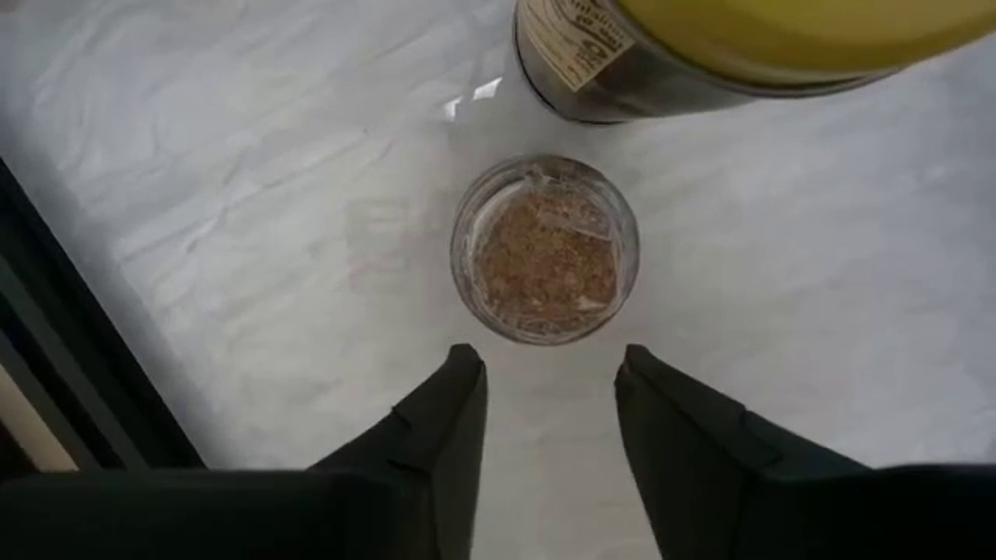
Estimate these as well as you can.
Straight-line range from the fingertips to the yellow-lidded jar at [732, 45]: 8 centimeters.
